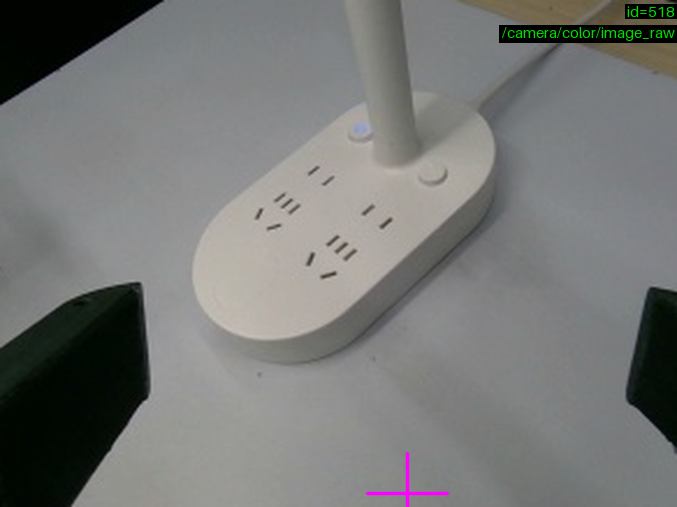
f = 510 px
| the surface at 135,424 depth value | 25 centimeters. |
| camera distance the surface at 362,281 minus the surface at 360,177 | -4 centimeters. |
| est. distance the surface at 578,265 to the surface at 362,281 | 11 centimeters. |
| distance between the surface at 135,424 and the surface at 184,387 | 3 centimeters. |
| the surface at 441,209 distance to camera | 24 centimeters. |
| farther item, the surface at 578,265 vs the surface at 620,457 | The surface at 578,265. |
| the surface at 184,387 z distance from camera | 26 centimeters. |
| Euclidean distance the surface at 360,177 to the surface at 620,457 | 17 centimeters. |
